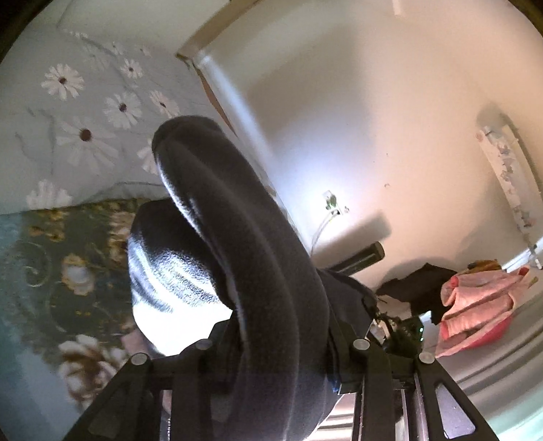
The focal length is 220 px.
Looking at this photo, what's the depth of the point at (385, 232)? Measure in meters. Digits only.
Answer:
1.682
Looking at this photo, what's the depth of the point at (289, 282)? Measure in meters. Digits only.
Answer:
0.094
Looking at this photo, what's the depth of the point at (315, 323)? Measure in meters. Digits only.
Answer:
0.090
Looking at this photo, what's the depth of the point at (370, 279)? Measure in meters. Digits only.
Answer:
1.750
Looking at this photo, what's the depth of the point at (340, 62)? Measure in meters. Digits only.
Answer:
1.690
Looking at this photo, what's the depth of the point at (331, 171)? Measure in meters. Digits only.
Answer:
1.875
